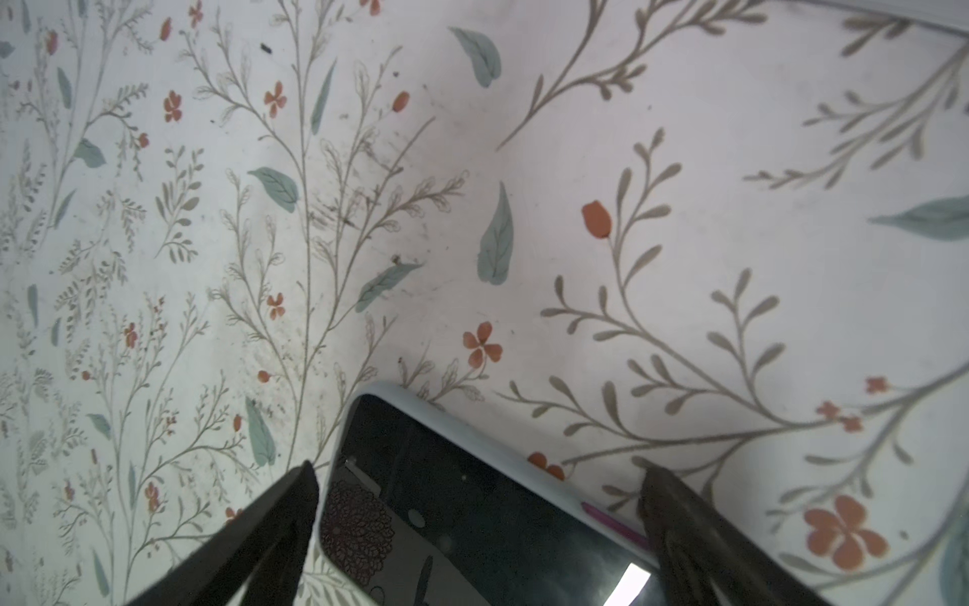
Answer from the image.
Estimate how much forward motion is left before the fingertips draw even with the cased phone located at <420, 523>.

0.4 in

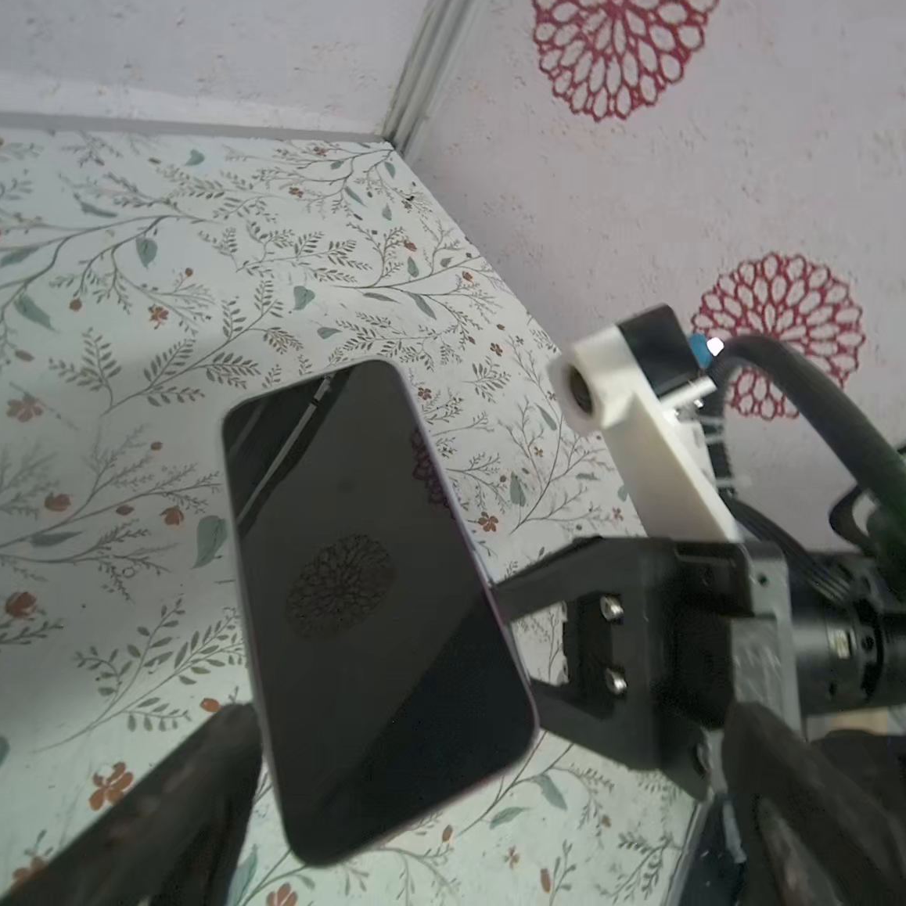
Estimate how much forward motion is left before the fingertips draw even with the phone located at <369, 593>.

2.5 in

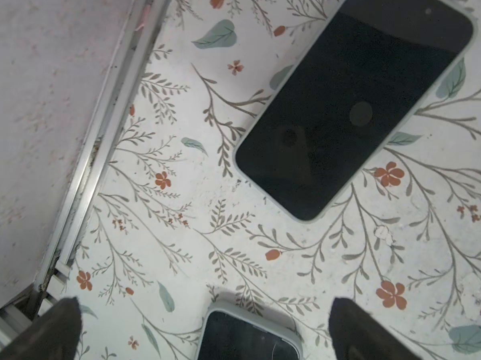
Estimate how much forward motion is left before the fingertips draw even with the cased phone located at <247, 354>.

2.2 in

